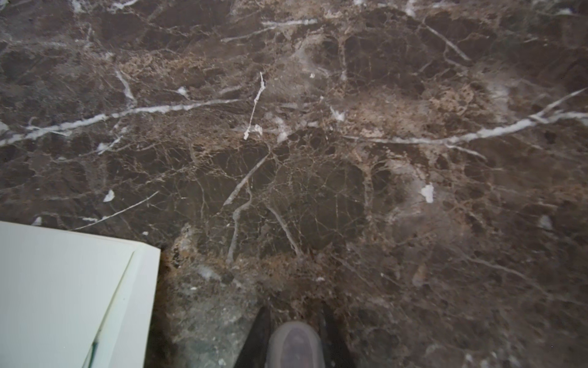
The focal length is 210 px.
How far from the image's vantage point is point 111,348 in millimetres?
120

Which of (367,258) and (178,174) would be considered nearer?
(367,258)

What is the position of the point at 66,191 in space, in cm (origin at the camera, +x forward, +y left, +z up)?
(14.8, 16.3, -0.4)

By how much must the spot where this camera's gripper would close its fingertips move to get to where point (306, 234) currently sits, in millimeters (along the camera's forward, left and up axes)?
(36, -10, 21)

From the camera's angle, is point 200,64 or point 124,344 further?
point 200,64

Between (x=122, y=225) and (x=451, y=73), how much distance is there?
10.08 inches

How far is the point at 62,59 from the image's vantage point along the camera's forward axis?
0.181 m

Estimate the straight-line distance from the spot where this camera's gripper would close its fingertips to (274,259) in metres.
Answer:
0.035

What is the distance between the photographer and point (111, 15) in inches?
7.52

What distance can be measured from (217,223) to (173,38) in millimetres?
159

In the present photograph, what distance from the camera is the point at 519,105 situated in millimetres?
144

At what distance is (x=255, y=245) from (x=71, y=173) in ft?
0.484

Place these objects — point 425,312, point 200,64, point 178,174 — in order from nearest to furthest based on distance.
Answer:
point 425,312 < point 178,174 < point 200,64

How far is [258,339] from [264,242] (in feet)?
0.202

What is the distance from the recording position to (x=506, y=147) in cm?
13.7

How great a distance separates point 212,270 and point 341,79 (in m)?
0.156

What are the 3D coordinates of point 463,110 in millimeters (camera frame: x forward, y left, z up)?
(145, -121, 49)

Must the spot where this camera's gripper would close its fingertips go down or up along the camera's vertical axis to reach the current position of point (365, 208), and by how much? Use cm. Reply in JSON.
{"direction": "up", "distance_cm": 3.6}

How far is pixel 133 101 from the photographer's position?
164 millimetres

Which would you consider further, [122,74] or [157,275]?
[122,74]

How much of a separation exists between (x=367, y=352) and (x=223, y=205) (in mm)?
117

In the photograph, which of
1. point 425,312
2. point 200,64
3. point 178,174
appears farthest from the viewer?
point 200,64

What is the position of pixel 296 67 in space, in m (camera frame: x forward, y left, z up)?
(0.163, -0.004, 0.087)

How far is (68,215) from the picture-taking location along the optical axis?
0.144m

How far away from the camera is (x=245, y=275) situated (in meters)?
0.126

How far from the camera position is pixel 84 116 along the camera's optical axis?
164 mm

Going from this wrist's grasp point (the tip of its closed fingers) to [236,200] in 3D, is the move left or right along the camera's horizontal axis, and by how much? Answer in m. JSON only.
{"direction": "left", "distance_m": 0.036}
